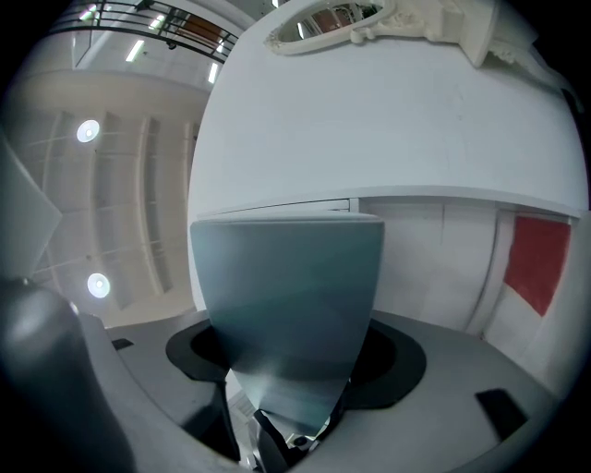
Of pixel <354, 127> and pixel <271, 159>, which sits deeper in the scene?
pixel <271, 159>
Figure out whether pixel <223, 201> or pixel <399, 163> is nearer the camera.
pixel <399, 163>
10 inches — is pixel <251, 147> closer than that to the camera?
No.
Please report the distance between the lens and pixel <187, 127>. Give it in inches. Just the number.
126.4
the depth at pixel <186, 169>, in inches? Just the number.
144.6
Could you work out the distance between pixel <354, 127> and pixel <186, 169>, in inches? Just the number.
211.6
How far would I have to move to get from pixel <251, 147> to pixel <399, 163> in a straight line, in inches? Just the number.
26.0
